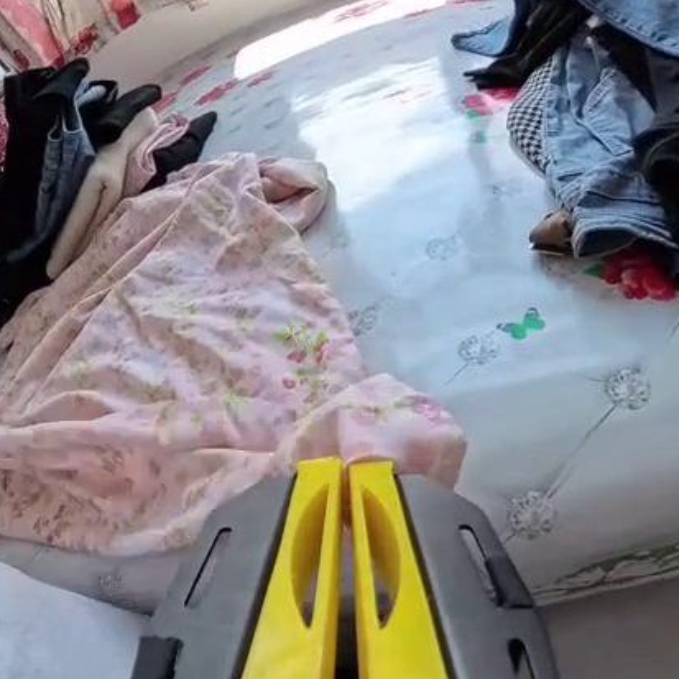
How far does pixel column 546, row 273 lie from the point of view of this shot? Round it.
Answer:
About 19 inches
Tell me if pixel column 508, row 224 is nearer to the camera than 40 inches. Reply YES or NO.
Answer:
YES
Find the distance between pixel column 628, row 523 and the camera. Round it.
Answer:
About 13 inches
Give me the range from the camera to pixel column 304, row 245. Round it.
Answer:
About 28 inches
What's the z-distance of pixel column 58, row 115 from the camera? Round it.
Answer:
About 35 inches
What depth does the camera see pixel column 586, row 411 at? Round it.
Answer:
About 15 inches
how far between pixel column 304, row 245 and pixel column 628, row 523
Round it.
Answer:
About 22 inches
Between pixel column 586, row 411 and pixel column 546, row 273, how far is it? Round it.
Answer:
About 7 inches
